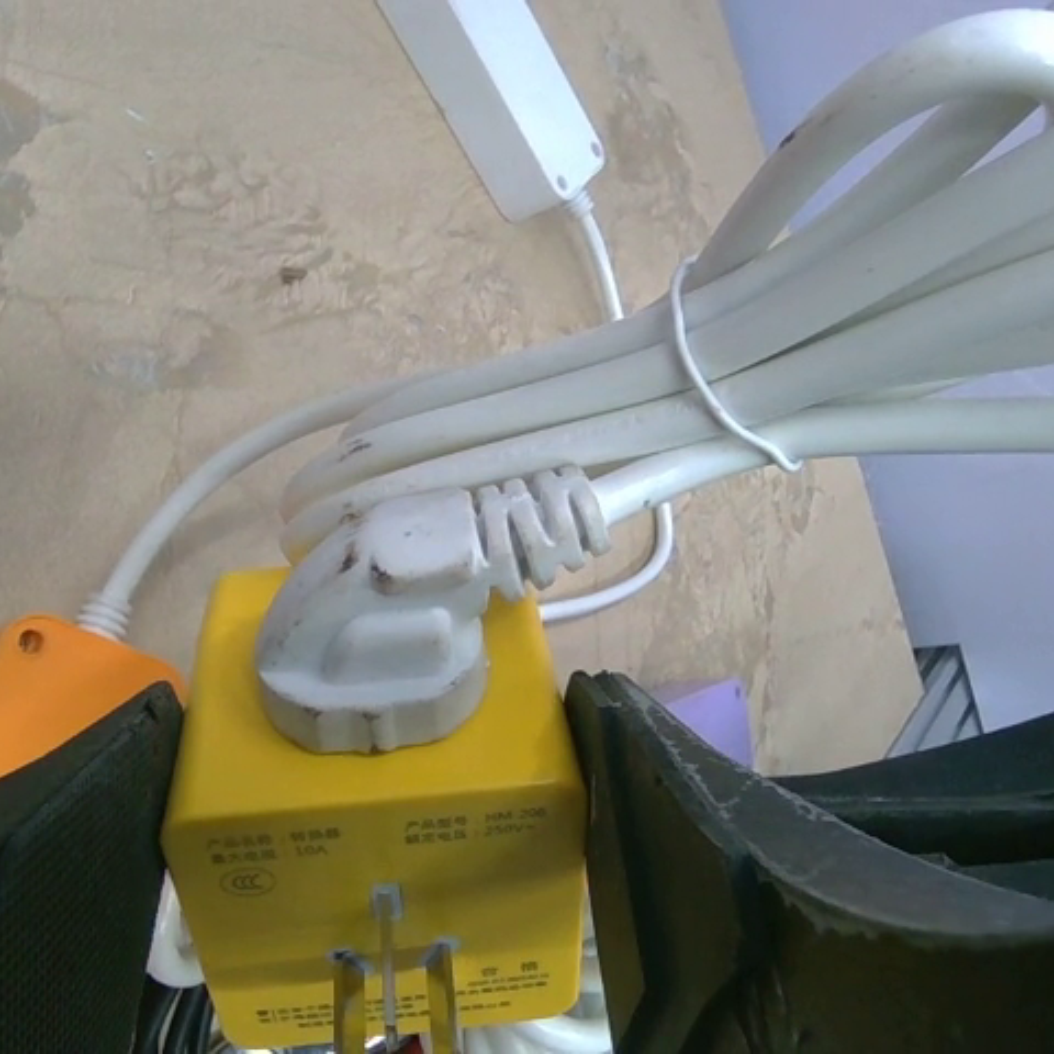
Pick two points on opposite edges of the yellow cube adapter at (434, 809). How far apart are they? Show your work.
True span ≈ 5.7 cm
Endpoints: (167, 809), (585, 809)
Apparent span = 585 - 167 = 418 px
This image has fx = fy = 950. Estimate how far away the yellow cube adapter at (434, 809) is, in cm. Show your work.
Depth = focal length × true span / apparent span = 950 × 5.7 / 418 = 13.0 cm
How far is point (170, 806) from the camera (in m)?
0.130
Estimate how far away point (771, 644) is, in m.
0.526
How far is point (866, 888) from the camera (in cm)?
7.3
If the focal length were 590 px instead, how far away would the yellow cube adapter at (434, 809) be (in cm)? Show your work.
Depth = focal length × true span / apparent span = 590 × 5.7 / 418 = 8.0 cm
